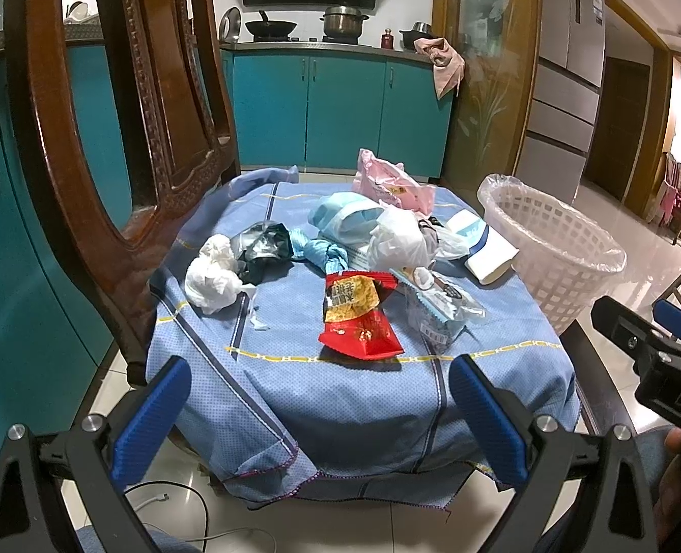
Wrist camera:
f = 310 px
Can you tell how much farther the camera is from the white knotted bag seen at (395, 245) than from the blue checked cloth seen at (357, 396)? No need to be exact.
~43 mm
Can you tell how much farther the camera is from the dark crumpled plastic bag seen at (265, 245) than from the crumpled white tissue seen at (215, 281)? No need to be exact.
~65 mm
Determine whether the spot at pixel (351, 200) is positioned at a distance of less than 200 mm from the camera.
No
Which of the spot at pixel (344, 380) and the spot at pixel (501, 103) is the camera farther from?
The spot at pixel (501, 103)
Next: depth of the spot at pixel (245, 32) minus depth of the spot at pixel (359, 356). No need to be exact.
~1337 mm
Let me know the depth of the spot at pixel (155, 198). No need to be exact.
~234 mm
